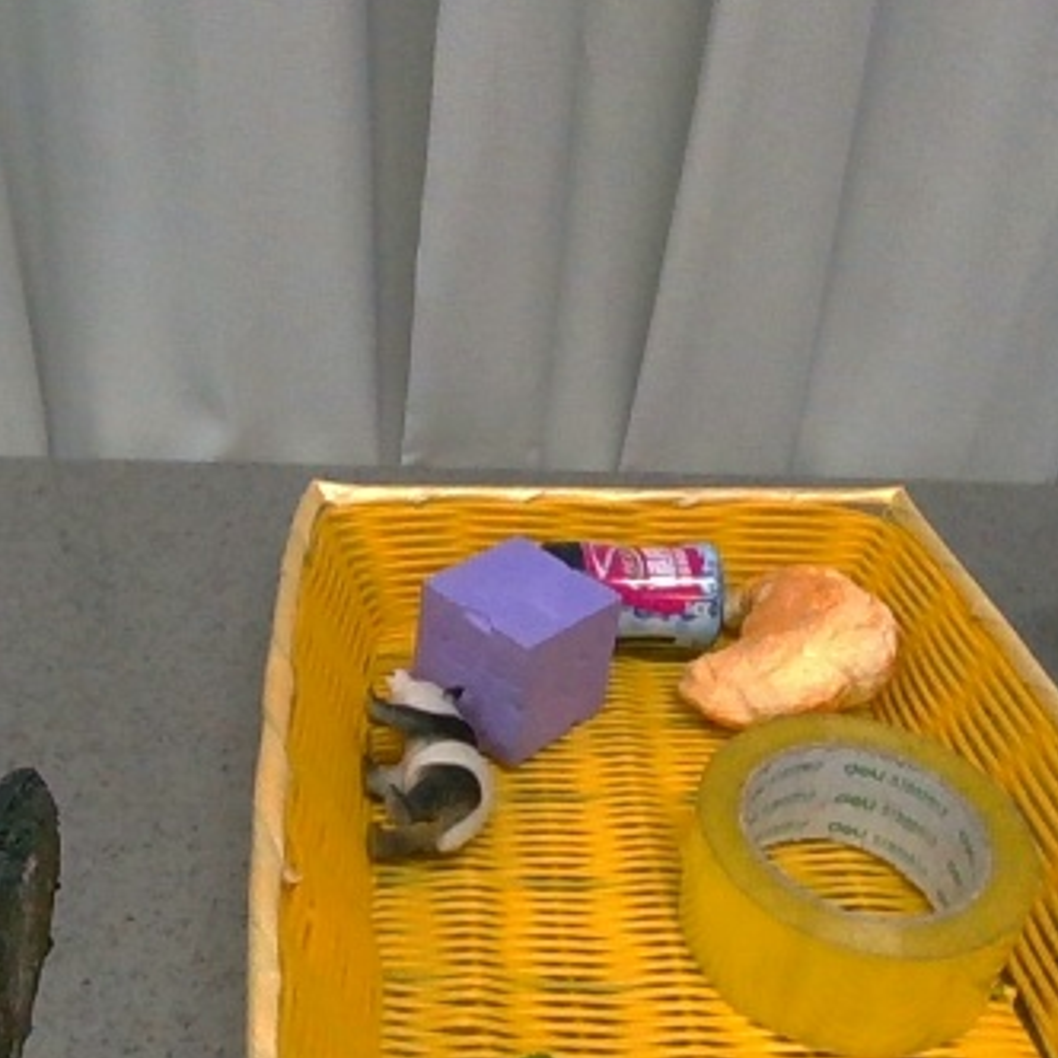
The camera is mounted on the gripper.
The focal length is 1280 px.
Q: gripper aperture needed for the tape? Use cm. Round it. Leave out the unit.
A: 10
Q: I want to know how far the yellow basket is from the camera. Use cm. Round it. Leave out the unit.
A: 35
